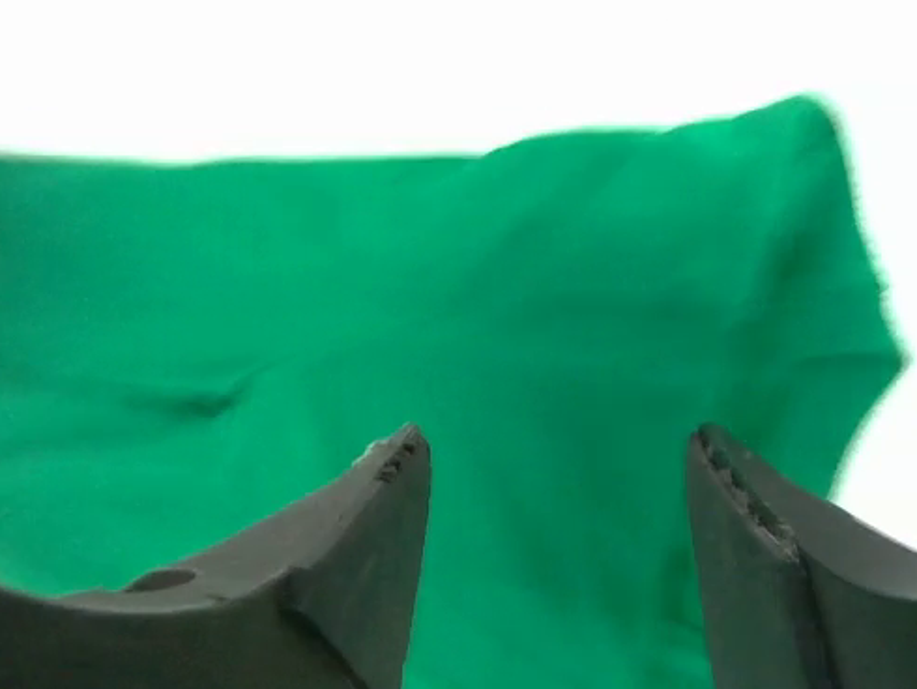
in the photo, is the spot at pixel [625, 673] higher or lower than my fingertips Lower.
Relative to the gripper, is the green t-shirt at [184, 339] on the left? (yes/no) Yes.
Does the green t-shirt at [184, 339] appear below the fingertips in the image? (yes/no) No.
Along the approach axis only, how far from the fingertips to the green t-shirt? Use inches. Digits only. 4.4
